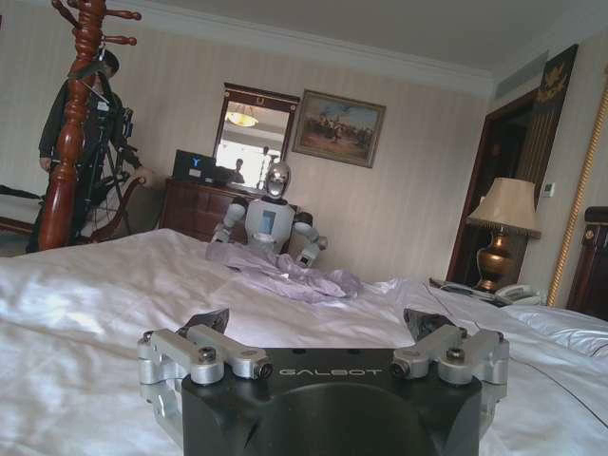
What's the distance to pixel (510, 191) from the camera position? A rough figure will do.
2.3 m
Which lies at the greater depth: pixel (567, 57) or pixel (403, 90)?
Pixel (403, 90)
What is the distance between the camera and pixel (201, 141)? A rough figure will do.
3.7 m
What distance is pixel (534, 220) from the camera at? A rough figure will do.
2.2 m
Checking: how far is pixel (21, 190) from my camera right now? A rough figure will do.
3.7 m
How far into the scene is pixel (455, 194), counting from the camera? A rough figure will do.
3.6 m
